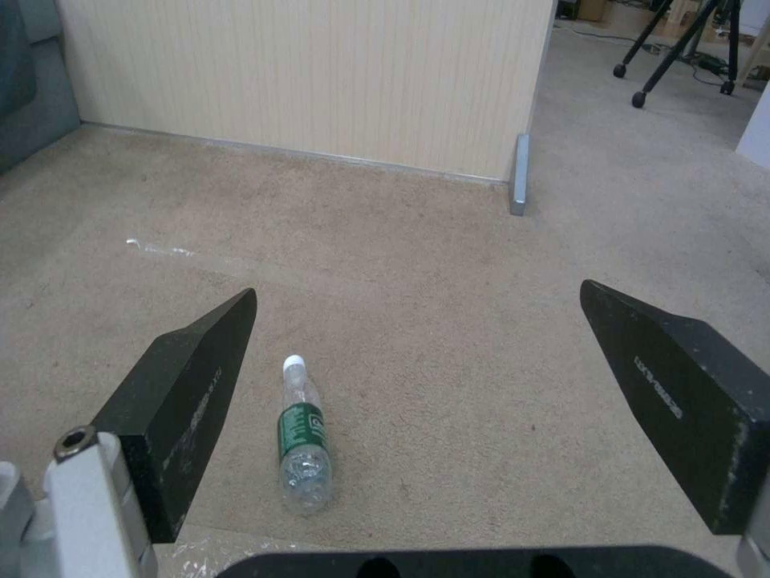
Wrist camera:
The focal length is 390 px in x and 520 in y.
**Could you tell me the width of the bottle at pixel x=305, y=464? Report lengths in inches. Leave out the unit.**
2.2

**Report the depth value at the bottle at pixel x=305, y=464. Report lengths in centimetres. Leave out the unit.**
44.5

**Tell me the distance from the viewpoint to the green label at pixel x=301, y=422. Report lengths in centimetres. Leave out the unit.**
47.5

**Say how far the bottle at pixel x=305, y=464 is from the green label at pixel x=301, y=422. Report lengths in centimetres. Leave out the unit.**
4.3

